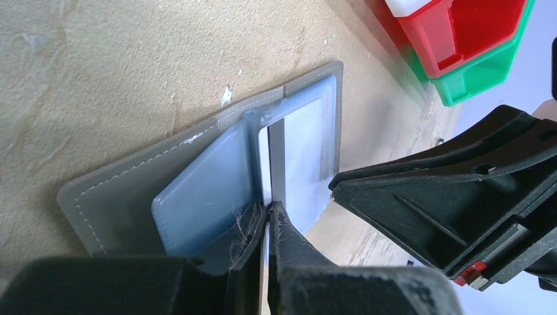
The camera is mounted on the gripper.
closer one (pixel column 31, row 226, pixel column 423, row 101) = pixel column 31, row 226
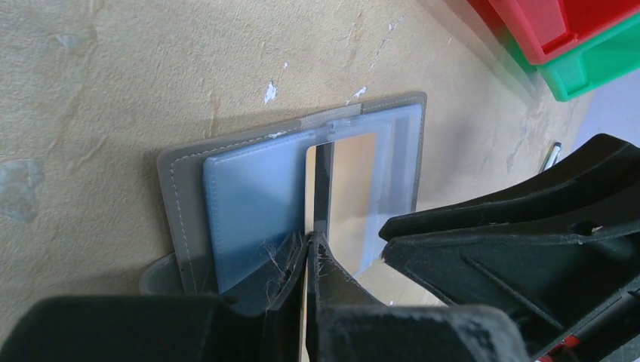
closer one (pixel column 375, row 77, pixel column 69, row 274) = pixel column 69, row 274
